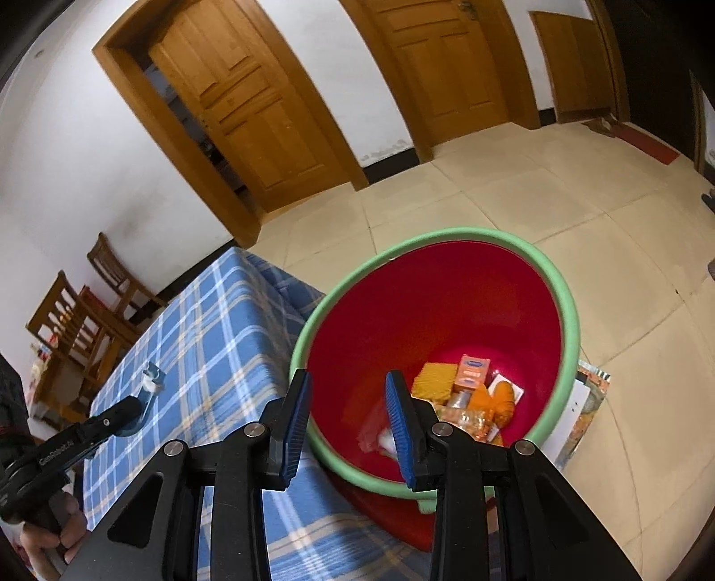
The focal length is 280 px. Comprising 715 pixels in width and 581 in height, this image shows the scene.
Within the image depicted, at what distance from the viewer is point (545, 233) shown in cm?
81.4

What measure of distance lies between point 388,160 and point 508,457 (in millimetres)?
1702

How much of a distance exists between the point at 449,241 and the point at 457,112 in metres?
1.820

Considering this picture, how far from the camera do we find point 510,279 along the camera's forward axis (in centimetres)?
23.2

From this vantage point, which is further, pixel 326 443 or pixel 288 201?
pixel 288 201

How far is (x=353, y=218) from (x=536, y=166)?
1.053 meters

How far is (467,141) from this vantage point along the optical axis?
4.870 feet

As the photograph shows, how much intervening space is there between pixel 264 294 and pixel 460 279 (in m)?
0.264

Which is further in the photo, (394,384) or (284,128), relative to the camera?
(284,128)

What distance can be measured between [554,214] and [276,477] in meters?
1.211

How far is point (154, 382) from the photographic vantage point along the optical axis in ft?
0.564

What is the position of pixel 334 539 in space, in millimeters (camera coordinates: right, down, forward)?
(-9, 128, 112)

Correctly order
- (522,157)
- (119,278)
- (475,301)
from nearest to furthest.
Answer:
1. (475,301)
2. (522,157)
3. (119,278)

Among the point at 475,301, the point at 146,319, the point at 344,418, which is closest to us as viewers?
the point at 344,418

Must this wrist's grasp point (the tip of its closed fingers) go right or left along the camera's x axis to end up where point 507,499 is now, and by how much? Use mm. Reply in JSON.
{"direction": "right", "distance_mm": 42}

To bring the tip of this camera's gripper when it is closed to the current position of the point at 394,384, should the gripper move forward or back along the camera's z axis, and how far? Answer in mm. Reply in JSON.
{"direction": "back", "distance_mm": 26}

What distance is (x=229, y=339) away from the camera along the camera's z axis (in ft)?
0.893

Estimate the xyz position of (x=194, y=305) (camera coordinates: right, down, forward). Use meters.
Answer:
(-0.239, -0.001, 0.374)

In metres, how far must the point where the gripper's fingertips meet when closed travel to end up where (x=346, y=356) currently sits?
0.179

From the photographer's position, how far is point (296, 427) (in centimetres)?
8.3

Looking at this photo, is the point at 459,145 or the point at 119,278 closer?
the point at 459,145

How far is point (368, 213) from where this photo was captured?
139.3cm

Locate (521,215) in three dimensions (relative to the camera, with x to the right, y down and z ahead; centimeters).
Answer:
(68.6, -36.6, 91.9)

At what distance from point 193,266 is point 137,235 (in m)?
0.550

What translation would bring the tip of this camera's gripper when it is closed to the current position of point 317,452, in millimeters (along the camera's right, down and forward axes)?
(-26, 71, 53)

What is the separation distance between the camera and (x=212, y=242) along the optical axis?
177.9 centimetres

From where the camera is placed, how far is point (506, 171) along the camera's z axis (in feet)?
3.695
